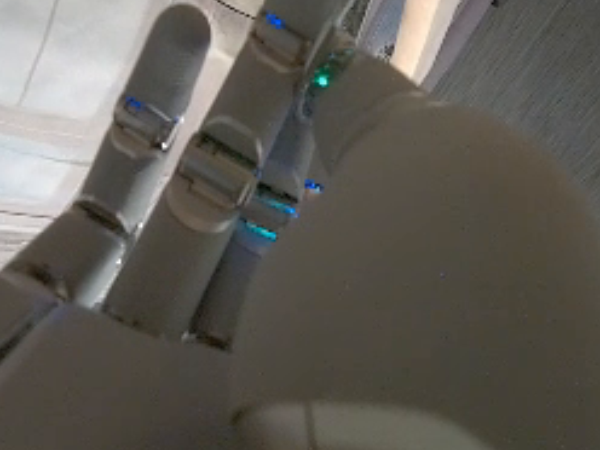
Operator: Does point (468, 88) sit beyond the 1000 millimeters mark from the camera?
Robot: Yes.
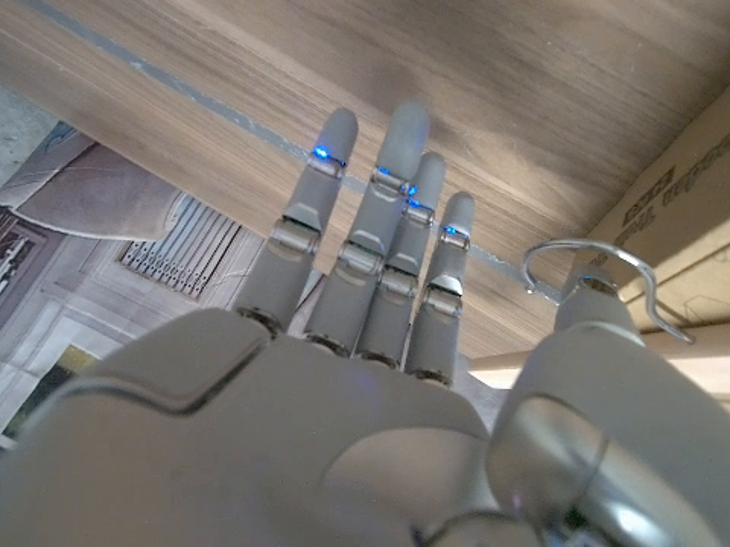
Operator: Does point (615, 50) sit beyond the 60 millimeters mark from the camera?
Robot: Yes.
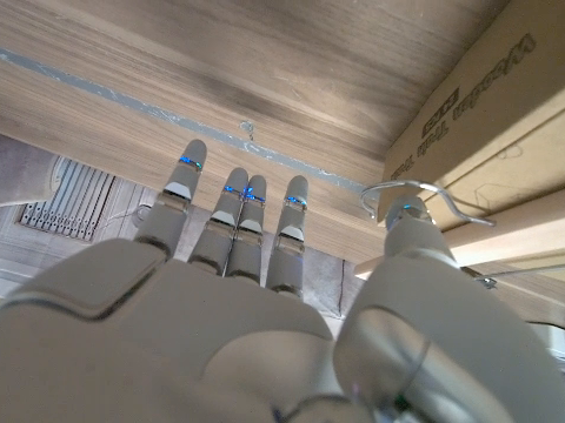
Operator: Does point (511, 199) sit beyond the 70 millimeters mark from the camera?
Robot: Yes.
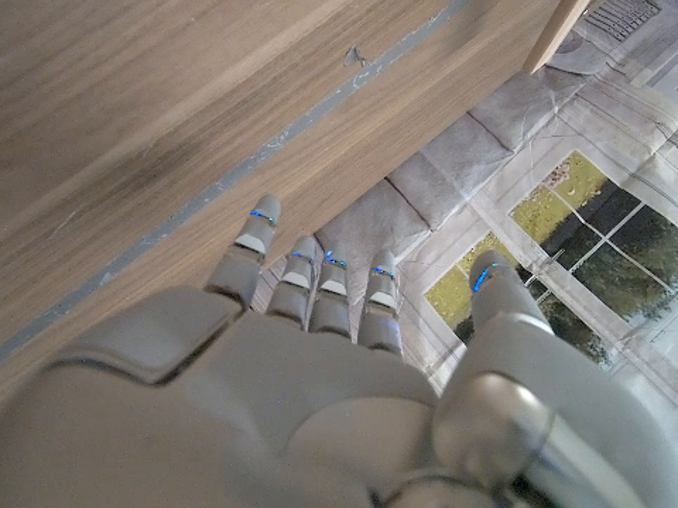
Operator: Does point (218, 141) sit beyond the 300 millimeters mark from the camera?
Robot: No.
